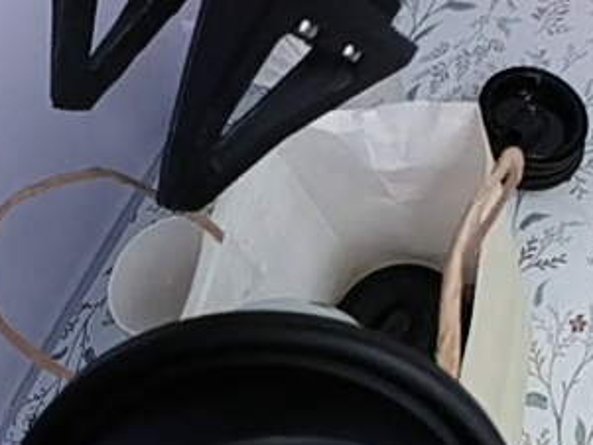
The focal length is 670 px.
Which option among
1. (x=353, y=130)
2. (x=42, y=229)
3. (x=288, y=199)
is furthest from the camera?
(x=42, y=229)

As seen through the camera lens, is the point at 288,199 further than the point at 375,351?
Yes

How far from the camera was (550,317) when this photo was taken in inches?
18.85

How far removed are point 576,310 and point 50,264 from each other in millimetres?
512

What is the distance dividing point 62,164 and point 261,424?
2.082 ft

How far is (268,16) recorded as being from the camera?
5.56 inches

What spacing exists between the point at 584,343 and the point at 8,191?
1.743ft

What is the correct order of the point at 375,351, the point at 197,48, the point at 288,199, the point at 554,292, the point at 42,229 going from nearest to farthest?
1. the point at 375,351
2. the point at 197,48
3. the point at 288,199
4. the point at 554,292
5. the point at 42,229

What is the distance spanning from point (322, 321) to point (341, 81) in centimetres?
10.2

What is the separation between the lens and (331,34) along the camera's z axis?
16.0 cm

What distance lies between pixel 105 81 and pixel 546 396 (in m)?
0.379

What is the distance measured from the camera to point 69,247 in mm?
693

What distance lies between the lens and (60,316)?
68.9 cm

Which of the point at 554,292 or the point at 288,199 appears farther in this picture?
the point at 554,292

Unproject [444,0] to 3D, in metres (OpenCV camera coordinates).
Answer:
(0.158, -0.237, 0.683)

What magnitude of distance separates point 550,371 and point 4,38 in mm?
547

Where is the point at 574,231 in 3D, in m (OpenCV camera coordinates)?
(0.220, 0.004, 0.503)

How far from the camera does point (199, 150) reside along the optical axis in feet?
0.549

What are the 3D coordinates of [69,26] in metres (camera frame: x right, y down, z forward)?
(-0.069, -0.062, 0.195)

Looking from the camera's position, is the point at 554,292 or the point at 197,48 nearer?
the point at 197,48

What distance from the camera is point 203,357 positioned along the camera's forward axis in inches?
3.72

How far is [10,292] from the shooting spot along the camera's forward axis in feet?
2.110

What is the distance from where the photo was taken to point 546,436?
437 millimetres
